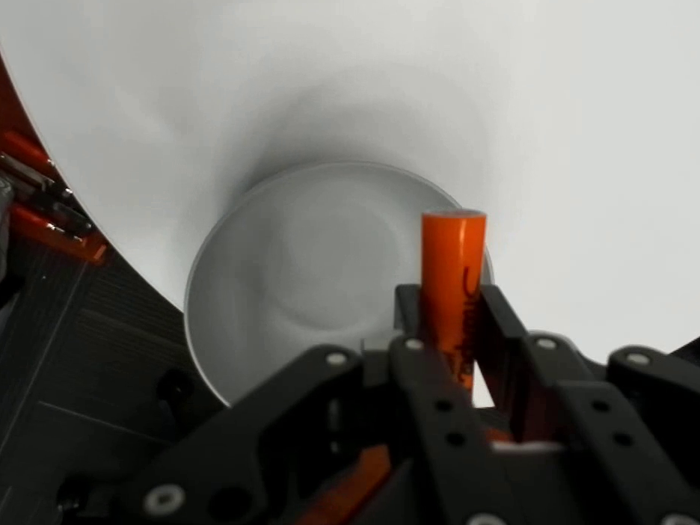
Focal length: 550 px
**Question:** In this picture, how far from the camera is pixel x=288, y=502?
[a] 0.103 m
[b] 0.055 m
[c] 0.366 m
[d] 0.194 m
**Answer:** a

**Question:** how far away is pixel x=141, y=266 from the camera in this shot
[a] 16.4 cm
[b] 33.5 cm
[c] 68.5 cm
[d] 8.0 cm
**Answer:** b

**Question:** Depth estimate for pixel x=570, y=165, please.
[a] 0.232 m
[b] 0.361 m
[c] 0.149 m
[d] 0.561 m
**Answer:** b

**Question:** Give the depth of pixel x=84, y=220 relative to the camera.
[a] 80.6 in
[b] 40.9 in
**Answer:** b

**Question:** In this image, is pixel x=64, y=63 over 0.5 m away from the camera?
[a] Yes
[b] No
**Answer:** b

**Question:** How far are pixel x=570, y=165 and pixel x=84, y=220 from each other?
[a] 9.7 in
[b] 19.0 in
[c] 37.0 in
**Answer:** c

